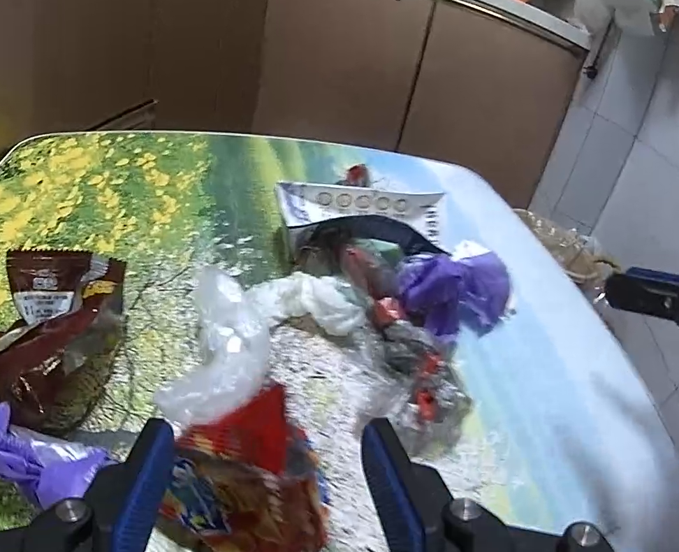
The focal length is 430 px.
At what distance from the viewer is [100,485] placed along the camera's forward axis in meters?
0.07

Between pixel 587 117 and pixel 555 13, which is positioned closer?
pixel 587 117

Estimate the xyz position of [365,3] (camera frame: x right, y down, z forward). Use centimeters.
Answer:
(10.2, -74.8, 101.3)

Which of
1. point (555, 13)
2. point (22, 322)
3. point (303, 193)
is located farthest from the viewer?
point (555, 13)

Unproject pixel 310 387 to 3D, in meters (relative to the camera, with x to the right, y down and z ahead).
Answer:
(-0.014, 0.058, 0.218)

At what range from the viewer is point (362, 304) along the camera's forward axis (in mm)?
256

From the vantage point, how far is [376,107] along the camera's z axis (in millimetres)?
1182

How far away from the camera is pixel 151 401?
0.607 ft

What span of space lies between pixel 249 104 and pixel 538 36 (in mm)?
862

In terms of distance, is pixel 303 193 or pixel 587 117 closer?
pixel 303 193

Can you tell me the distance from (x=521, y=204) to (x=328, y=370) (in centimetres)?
122.3

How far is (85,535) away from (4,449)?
0.09m

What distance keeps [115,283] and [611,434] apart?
0.33 m

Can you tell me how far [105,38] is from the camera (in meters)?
0.46

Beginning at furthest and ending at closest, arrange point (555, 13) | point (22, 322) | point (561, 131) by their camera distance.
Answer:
point (555, 13) > point (561, 131) > point (22, 322)

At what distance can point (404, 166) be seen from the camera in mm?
507

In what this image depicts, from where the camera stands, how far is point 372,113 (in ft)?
3.92

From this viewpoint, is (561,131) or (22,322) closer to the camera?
(22,322)

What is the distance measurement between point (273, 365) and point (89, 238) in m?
0.17

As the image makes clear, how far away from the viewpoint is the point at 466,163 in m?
1.23

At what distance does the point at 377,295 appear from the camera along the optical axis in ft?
0.85

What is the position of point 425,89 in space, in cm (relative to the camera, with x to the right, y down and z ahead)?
(25.8, -52.8, 112.5)

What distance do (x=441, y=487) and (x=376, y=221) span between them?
0.23 metres
